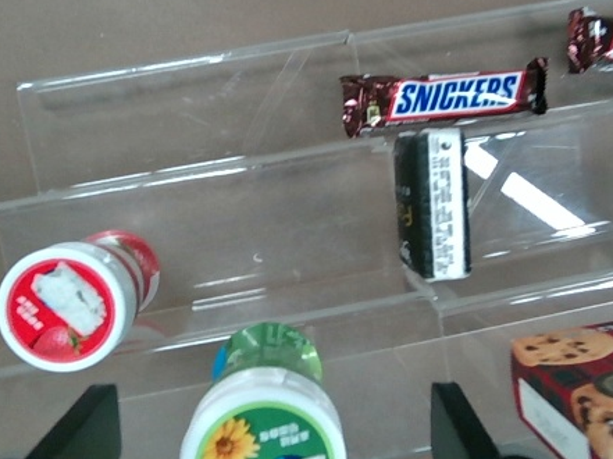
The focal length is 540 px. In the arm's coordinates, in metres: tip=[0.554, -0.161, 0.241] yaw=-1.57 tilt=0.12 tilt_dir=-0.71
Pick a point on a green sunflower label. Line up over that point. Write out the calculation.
Green sunflower label: at (264, 456)
Where the gripper would land: (275, 264)
Gap right in the image ≈ -0.005 m
Gap up in the image ≈ -0.029 m
Image right, in the arm's axes = (cos(yaw), sin(yaw)) = (cos(-1.57), sin(-1.57)) = (0.001, -1.000)
Image up, in the arm's axes = (-sin(yaw), cos(yaw)) = (1.000, 0.001)
Move = gap right * image right + gap up * image up = -0.005 * (0.001, -1.000) + (-0.029) * (1.000, 0.001) = (-0.029, 0.005) m
Target = tip + move = (0.554, -0.161) + (-0.029, 0.005) = (0.525, -0.156) m
Distance to move = sqrt((-0.029)^2 + 0.005^2) = 0.029 m
Lined up before moving (within 0.02 m)? 0.029 >= 0.02, so no
